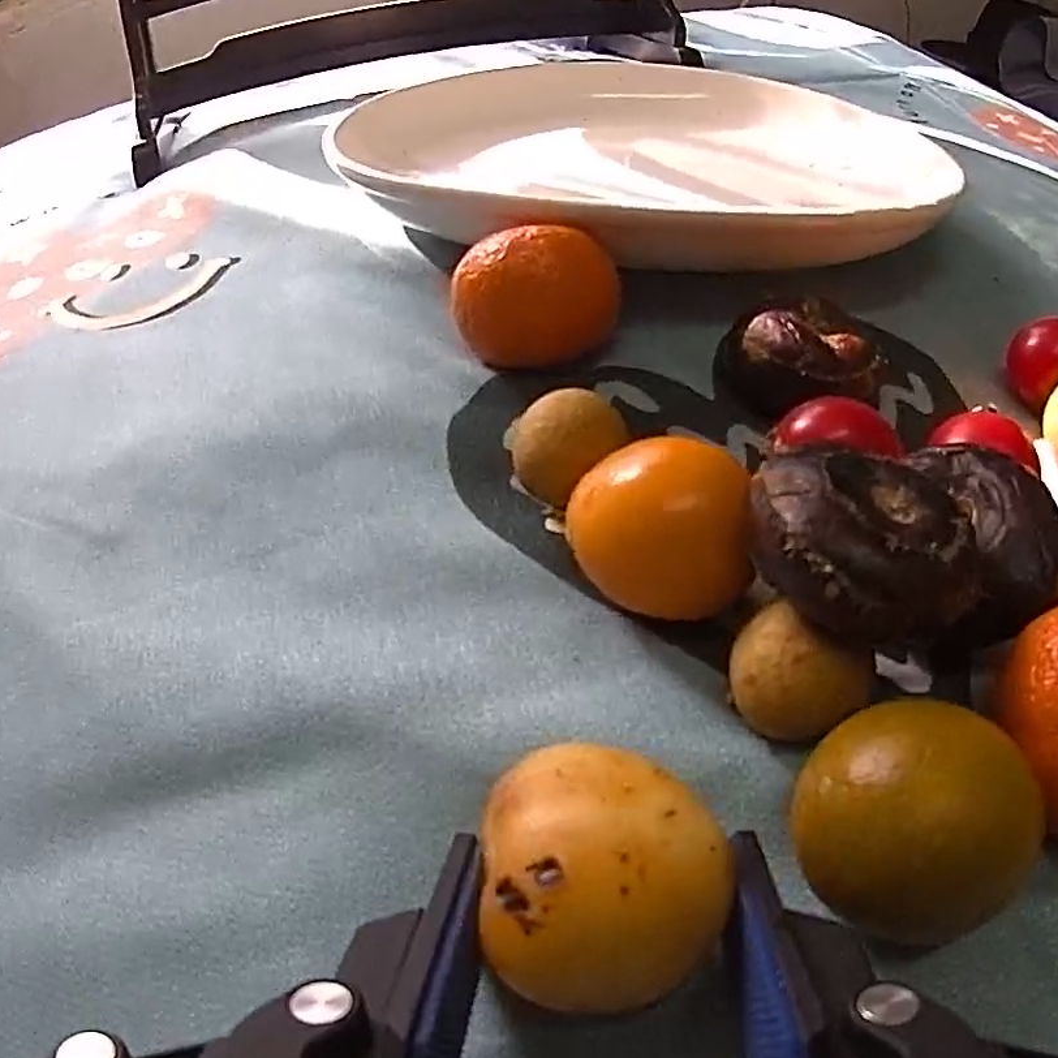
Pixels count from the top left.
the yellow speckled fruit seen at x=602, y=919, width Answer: 32 mm
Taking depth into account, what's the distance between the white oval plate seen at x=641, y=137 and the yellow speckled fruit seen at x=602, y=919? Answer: 366 mm
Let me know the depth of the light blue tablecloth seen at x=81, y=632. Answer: 153 mm
